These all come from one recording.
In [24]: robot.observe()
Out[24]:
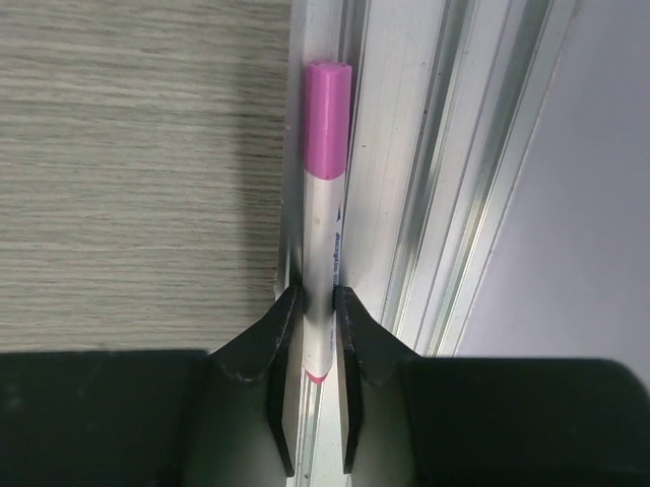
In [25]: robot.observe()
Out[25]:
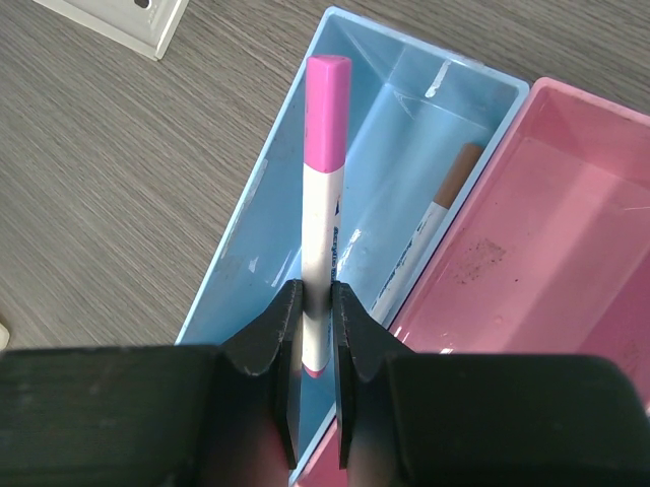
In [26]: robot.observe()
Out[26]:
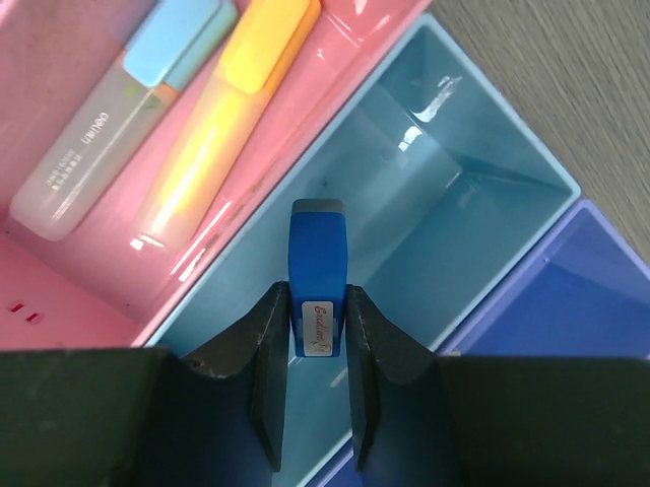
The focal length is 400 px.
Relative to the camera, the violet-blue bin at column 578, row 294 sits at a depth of 19 cm.
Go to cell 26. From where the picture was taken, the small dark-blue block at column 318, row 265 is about 13 cm away.
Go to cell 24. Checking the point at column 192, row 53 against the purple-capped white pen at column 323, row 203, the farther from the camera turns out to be the purple-capped white pen at column 323, row 203.
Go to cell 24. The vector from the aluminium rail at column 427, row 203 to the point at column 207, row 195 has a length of 7 cm.
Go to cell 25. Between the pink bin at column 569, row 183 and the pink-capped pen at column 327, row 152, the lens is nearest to the pink-capped pen.
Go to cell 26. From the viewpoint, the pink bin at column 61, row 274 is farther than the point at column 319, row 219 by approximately 4 cm.
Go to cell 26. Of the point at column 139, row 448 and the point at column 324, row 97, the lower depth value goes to the point at column 139, row 448.
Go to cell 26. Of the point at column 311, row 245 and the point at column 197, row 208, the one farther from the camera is the point at column 197, row 208.
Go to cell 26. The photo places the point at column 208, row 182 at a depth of 16 cm.
